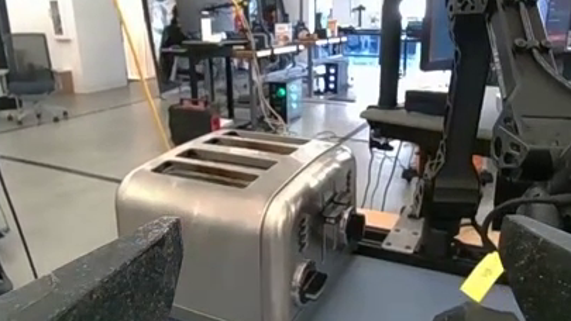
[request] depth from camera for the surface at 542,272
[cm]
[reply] It's 9.1 cm away.
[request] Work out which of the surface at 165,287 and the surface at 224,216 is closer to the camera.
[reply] The surface at 165,287 is closer.
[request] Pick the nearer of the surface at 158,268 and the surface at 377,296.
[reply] The surface at 158,268 is nearer.
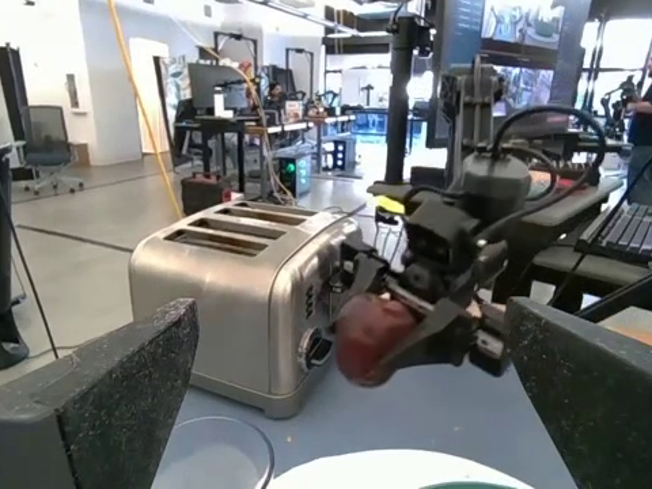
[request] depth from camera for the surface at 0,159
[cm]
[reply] It's 198.8 cm away.
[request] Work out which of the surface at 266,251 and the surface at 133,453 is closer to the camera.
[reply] The surface at 133,453 is closer.
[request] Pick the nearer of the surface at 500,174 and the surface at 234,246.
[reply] The surface at 500,174 is nearer.
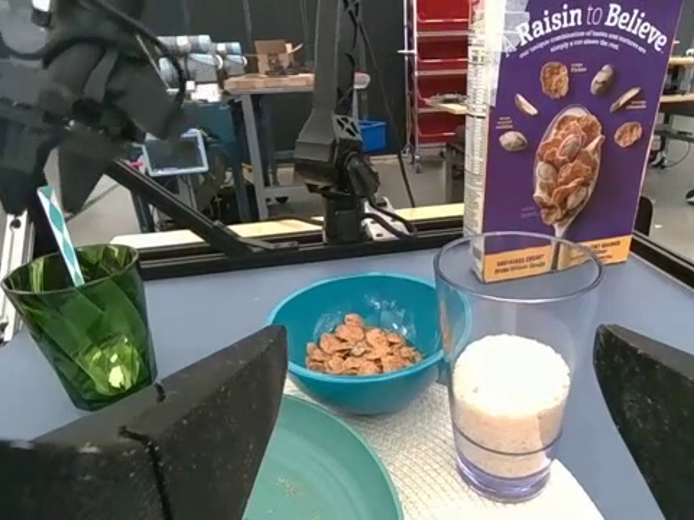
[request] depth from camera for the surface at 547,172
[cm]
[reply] It's 46.3 cm away.
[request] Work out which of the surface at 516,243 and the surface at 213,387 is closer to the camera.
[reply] The surface at 213,387 is closer.
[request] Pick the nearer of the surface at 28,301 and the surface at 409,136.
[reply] The surface at 28,301 is nearer.
